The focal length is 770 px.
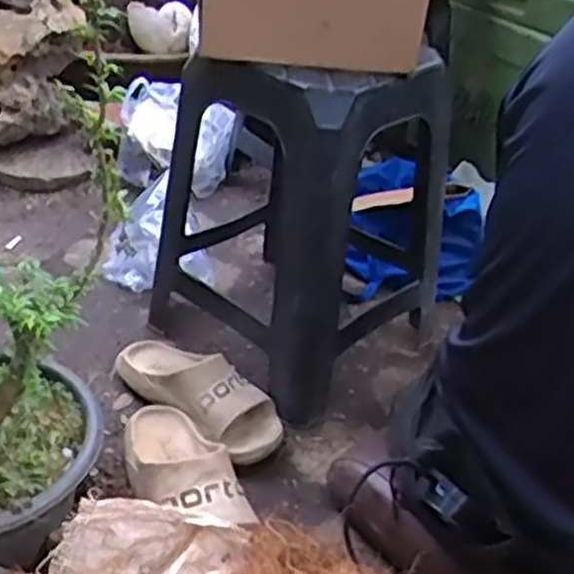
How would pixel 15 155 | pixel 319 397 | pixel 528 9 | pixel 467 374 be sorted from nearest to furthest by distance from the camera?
1. pixel 467 374
2. pixel 319 397
3. pixel 528 9
4. pixel 15 155

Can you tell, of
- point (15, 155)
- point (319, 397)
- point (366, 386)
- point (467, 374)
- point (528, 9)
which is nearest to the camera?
point (467, 374)

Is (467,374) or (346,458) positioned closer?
(467,374)

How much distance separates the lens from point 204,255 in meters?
1.331

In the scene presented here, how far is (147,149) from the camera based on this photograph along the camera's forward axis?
1668 mm

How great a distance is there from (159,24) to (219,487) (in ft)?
4.858

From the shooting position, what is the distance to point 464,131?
1.384m

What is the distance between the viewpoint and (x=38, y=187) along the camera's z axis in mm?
1682

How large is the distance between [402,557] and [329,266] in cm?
37.5

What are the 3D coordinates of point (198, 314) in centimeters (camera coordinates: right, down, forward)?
(-13.8, 4.2, 120.0)

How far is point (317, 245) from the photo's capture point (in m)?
0.951

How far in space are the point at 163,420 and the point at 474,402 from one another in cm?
41.8

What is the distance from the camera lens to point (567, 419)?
709mm

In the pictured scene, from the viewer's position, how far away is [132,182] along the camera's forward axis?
5.370ft

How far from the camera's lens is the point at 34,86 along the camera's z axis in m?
1.701

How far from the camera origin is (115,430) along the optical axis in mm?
1029

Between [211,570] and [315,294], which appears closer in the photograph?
[211,570]

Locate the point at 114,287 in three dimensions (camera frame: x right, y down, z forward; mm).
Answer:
(-299, 1, 1328)

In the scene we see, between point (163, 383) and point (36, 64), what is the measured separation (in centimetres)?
98.2

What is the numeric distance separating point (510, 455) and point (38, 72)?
1394 millimetres

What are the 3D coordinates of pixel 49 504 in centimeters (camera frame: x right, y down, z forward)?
(-23.5, 21.5, 75.1)

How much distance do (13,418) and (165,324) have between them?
43.0cm

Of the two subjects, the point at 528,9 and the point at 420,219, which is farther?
the point at 528,9
